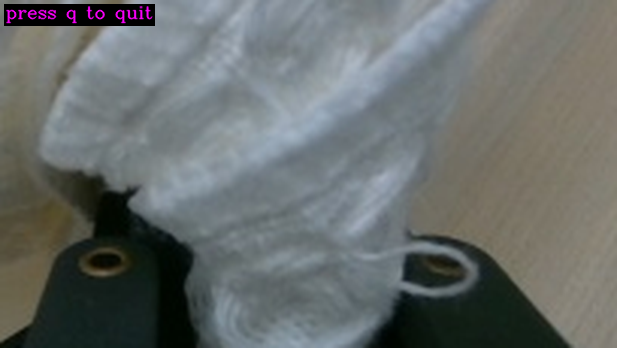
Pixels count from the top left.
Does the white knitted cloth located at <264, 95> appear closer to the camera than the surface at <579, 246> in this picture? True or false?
True
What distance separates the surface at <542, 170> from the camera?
Approx. 16.6 cm
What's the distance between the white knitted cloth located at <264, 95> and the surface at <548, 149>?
Approx. 12.0 cm
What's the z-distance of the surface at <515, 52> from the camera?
Approx. 17.6 cm
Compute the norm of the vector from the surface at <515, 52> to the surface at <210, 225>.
Approx. 13.0 cm
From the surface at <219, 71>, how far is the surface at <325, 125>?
Approx. 1.1 cm
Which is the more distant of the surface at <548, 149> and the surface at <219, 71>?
The surface at <548, 149>
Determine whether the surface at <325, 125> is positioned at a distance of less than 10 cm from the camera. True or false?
True
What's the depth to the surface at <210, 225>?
Approx. 6.7 cm
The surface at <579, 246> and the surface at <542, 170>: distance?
Approx. 1.8 cm
